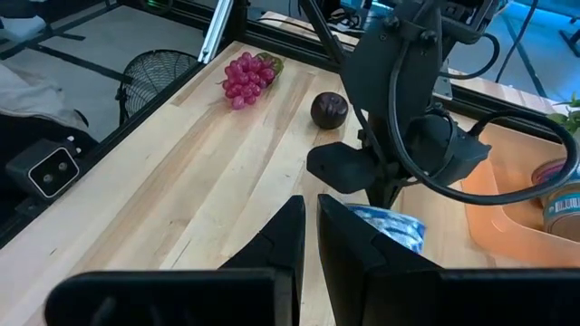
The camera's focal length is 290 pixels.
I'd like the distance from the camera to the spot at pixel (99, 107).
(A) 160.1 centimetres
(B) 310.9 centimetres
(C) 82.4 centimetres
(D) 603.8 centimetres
A
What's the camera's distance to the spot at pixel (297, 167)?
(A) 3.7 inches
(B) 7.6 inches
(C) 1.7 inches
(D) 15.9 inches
D
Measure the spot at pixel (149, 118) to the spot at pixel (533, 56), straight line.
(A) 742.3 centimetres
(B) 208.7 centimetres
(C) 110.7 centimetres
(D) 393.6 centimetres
D
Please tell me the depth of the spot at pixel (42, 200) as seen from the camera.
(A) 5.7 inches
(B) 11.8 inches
B
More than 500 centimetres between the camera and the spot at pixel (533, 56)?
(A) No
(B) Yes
A
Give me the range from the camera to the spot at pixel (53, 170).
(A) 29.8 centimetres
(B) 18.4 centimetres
A
